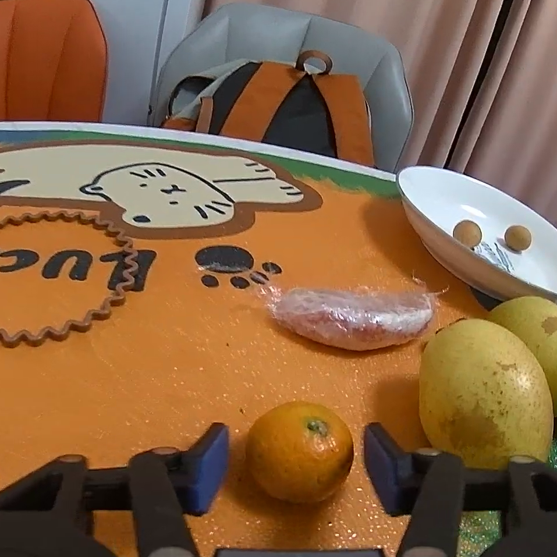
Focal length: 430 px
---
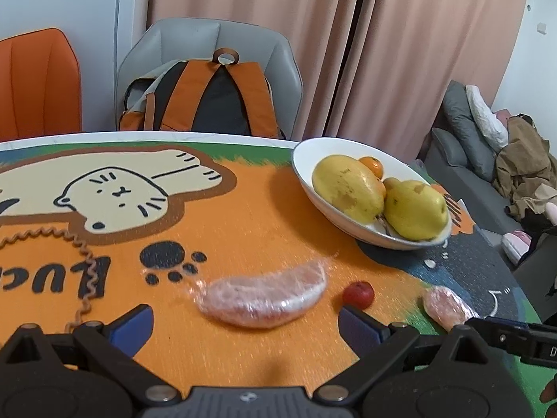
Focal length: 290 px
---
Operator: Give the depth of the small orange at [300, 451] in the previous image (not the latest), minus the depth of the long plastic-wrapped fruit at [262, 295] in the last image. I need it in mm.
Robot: -57
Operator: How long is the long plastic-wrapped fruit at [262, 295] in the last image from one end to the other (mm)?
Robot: 92
